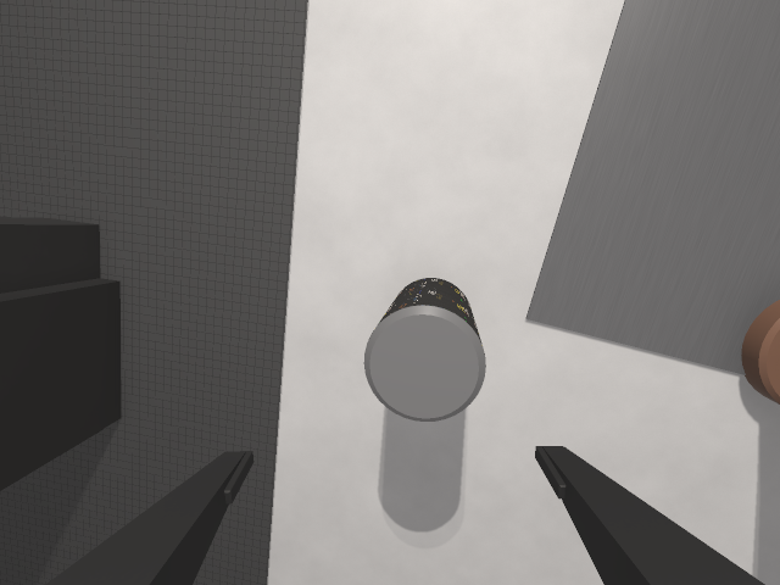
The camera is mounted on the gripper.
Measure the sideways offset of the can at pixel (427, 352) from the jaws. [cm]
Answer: Roughly 1.8 centimeters right.
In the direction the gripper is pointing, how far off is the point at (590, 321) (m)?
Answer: About 0.191 meters.
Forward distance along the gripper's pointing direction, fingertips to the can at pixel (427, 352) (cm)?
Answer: Looks like 9.0 centimeters.
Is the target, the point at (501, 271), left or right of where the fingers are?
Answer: I'd say right.
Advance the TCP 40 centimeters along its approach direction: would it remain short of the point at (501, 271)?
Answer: no
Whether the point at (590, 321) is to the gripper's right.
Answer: yes
